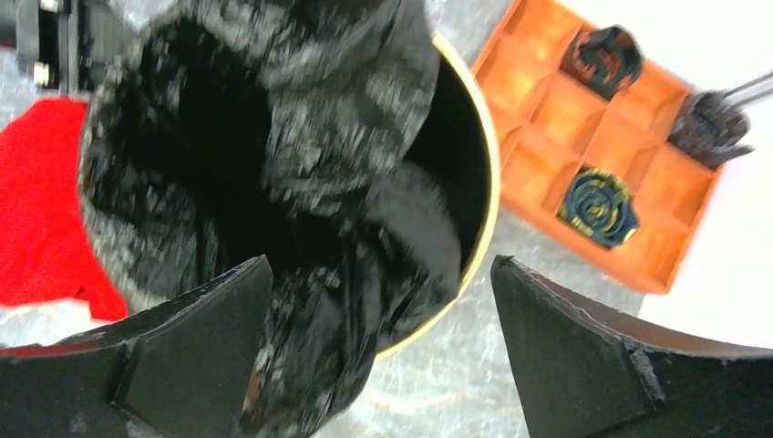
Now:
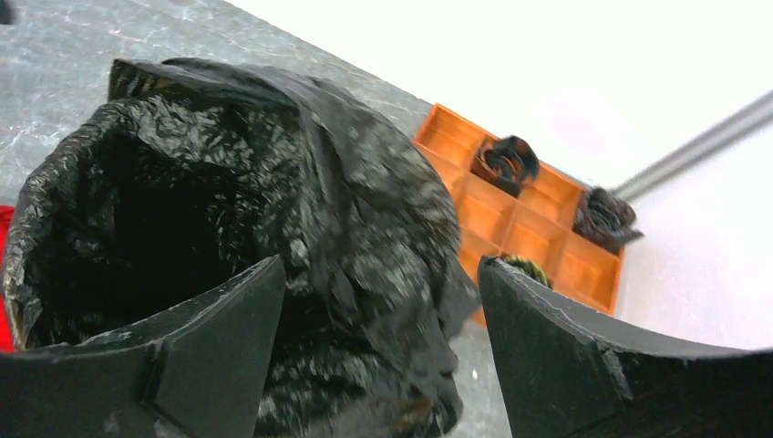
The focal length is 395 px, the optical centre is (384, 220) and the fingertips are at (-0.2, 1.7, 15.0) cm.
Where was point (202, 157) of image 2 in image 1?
[266, 53]
